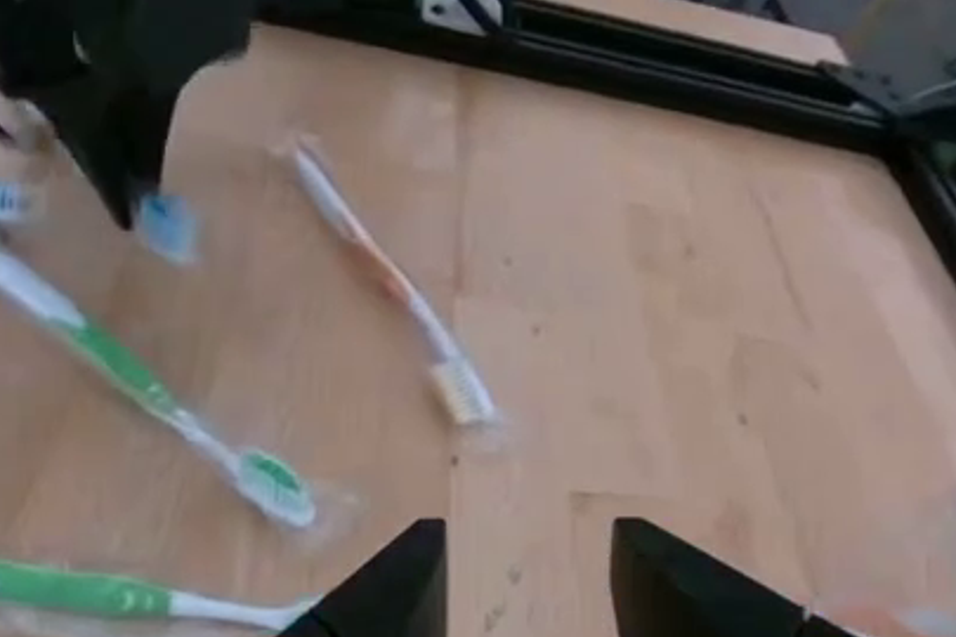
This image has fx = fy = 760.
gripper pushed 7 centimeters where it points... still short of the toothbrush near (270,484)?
yes
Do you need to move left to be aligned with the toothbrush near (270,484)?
yes
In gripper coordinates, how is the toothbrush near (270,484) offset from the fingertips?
7.2 centimeters left / 5.5 centimeters down / 13.4 centimeters forward
